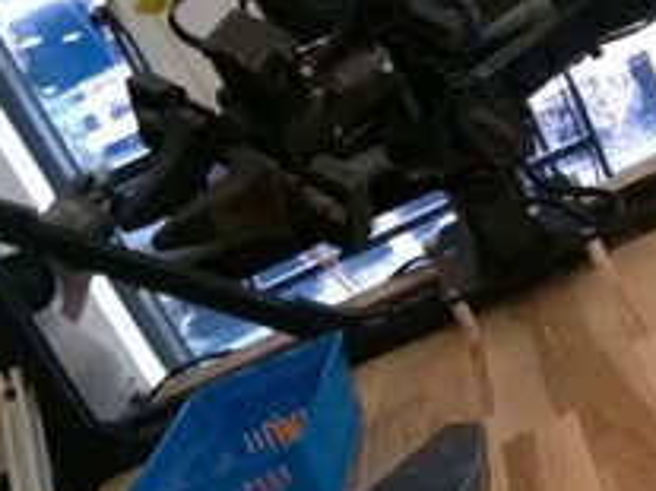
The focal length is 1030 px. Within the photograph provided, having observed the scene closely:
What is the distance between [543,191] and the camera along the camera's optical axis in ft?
2.528

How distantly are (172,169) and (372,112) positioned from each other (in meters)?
0.139

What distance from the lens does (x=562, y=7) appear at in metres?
0.794

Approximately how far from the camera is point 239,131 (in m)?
0.655

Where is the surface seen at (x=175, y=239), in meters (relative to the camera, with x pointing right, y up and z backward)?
(-0.085, 0.003, -0.642)

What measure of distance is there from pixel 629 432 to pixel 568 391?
0.077 metres

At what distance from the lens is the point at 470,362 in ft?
2.210

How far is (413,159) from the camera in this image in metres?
0.731

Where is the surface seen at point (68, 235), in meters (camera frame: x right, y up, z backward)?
(-0.177, 0.006, -0.784)

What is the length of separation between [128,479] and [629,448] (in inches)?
17.45

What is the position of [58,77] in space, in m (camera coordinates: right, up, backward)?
(-0.861, 0.554, -3.701)

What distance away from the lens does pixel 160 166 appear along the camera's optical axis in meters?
0.654

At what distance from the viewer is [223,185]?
2.081 ft

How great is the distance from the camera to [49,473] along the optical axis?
0.784 m

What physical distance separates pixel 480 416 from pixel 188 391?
1.096 feet

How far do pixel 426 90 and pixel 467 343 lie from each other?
7.03 inches

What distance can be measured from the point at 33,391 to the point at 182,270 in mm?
142

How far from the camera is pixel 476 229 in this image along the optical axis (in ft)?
2.472
